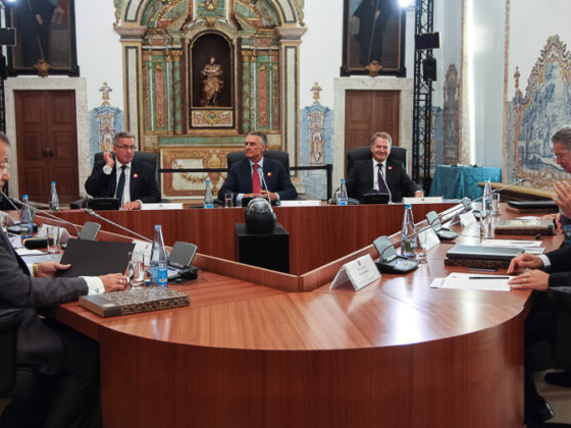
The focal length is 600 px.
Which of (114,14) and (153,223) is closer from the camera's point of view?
(153,223)

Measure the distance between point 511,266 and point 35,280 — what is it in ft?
6.14

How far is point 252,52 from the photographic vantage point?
33.5ft

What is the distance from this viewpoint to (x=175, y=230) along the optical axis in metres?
4.41

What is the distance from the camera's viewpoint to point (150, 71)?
1006cm

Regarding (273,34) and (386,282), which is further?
(273,34)

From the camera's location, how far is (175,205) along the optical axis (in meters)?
4.54

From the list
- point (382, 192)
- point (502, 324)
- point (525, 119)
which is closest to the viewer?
point (502, 324)

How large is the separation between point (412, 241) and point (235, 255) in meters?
1.86

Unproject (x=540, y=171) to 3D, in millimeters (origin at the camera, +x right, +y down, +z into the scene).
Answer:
(3023, -502, 7205)

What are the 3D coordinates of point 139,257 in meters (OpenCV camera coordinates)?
(-0.62, 0.18, 2.52)

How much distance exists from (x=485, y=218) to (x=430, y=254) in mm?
851

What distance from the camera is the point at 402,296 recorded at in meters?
2.17

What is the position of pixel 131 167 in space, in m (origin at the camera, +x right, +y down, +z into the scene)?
(-1.40, -0.42, 5.43)

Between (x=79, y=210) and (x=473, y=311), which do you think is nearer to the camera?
(x=473, y=311)

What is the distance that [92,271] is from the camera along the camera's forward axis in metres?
2.46

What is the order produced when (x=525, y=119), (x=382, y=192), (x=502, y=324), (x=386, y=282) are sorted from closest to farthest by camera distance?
(x=502, y=324), (x=386, y=282), (x=382, y=192), (x=525, y=119)

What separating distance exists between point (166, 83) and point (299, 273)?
21.1 feet

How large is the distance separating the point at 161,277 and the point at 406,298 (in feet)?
3.01

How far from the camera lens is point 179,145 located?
32.8 feet

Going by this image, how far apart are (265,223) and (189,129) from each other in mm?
6833

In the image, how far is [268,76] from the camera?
405 inches

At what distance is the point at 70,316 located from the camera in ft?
6.54
